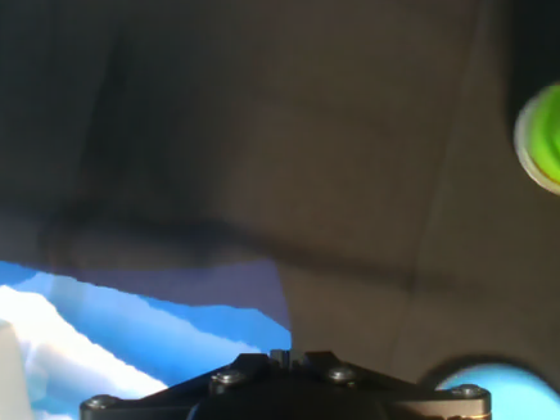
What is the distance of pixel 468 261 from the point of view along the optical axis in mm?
351

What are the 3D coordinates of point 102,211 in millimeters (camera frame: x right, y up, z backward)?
(-107, -1, -354)

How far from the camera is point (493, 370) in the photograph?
337 millimetres

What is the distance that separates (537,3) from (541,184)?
11.3 centimetres

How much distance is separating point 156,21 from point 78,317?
0.186m

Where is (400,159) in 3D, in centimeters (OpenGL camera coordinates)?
(7.4, 3.1, -35.3)

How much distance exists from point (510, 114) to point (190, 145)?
0.197 m

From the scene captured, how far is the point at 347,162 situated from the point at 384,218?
0.136ft

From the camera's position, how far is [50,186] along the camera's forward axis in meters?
0.356

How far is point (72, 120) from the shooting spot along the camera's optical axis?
1.169ft

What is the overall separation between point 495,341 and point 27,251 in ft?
0.941

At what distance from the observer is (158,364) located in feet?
1.157

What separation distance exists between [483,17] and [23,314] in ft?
1.092

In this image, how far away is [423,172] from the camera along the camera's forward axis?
0.353 metres

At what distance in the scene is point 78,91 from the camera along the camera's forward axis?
1.171 feet

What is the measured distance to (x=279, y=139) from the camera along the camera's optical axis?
354mm

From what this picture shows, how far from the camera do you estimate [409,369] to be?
0.351m

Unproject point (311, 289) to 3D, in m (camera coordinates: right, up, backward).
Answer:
(0.019, -0.048, -0.352)
